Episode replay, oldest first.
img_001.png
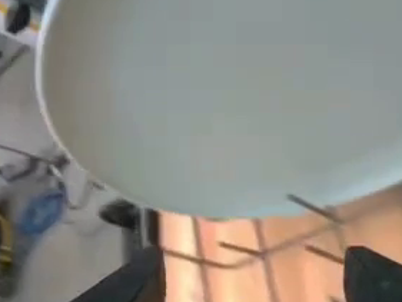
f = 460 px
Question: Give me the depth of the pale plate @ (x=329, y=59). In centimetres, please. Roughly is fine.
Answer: Around 23 centimetres

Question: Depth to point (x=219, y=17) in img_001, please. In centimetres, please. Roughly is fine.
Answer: Around 20 centimetres

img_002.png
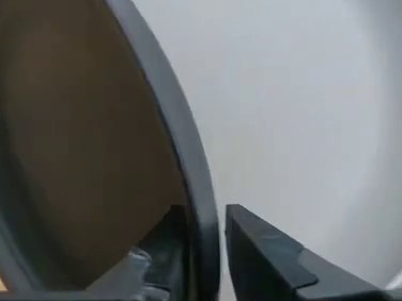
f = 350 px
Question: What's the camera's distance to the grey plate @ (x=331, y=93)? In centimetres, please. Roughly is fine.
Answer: Around 16 centimetres

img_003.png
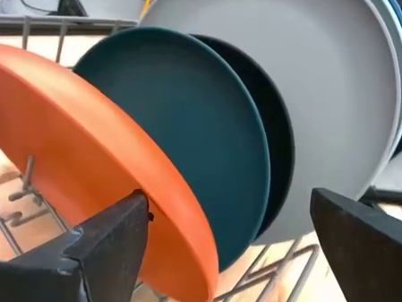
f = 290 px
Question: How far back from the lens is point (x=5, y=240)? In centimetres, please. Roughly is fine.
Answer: Around 22 centimetres

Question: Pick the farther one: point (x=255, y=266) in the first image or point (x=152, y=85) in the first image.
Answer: Point (x=255, y=266) in the first image

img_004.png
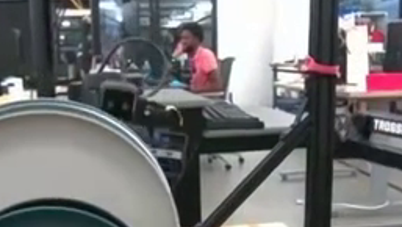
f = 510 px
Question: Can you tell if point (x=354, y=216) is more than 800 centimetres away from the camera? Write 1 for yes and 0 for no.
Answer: 0

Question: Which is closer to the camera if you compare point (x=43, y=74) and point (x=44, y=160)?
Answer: Point (x=44, y=160)

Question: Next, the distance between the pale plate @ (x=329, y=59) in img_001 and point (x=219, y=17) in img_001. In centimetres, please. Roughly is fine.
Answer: Around 6 centimetres

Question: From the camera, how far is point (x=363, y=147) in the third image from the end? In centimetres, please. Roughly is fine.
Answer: Around 16 centimetres

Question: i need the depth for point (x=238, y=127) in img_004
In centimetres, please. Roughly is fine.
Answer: Around 133 centimetres

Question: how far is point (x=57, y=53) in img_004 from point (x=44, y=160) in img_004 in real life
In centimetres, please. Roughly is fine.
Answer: Around 86 centimetres

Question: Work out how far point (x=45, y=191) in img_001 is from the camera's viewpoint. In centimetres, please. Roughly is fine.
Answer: Around 252 centimetres

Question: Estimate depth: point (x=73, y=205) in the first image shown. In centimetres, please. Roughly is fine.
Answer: Around 226 centimetres

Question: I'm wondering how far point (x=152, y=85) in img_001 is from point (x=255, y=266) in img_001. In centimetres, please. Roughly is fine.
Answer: Around 24 centimetres

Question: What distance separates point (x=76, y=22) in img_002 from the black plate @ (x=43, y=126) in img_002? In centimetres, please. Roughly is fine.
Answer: Around 6 centimetres

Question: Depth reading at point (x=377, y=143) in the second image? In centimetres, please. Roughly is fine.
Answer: Around 16 centimetres

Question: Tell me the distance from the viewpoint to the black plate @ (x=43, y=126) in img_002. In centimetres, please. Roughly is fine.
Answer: Around 15 centimetres

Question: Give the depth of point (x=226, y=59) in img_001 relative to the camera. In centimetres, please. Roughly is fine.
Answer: Around 22 centimetres

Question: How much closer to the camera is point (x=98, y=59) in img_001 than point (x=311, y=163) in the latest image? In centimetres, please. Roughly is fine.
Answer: 59 centimetres

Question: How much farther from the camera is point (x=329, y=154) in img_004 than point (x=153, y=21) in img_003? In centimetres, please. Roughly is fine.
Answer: 53 centimetres

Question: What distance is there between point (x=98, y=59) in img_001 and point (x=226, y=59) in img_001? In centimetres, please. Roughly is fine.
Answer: Around 6 centimetres

